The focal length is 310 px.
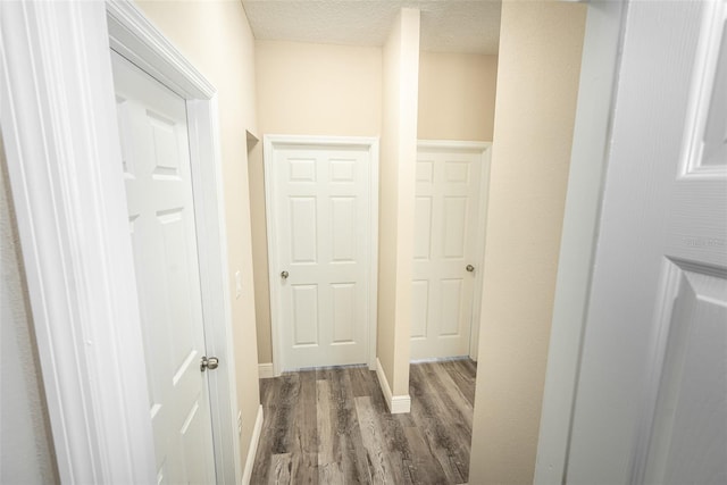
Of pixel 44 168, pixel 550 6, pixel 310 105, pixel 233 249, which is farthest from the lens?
pixel 310 105

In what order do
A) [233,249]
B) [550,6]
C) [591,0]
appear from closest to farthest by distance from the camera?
[591,0] → [550,6] → [233,249]

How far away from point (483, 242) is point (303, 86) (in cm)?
202

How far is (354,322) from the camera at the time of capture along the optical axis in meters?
2.80

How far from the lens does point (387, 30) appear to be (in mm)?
2145

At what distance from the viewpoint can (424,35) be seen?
2.21m

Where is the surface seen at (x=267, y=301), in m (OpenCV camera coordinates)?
(-0.82, 0.50, 2.61)

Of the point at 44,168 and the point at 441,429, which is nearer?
the point at 44,168

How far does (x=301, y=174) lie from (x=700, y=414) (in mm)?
2469

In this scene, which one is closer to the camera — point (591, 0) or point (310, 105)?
point (591, 0)

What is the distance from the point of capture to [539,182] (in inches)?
34.9

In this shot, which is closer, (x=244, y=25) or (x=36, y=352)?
(x=36, y=352)

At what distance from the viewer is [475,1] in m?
1.83

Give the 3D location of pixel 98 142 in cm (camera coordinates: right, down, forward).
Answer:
(-40, -15, 46)

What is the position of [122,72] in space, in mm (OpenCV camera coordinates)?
(-593, -418, 750)

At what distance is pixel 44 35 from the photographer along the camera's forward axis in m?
0.39

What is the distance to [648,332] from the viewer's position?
1.52 feet

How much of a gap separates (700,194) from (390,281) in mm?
1947

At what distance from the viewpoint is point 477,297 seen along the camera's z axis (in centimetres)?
288

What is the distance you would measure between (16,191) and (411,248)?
1.87 metres

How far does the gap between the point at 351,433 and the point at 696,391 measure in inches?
80.6

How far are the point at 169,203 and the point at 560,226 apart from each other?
3.88 ft

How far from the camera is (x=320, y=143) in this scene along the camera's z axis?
2457mm
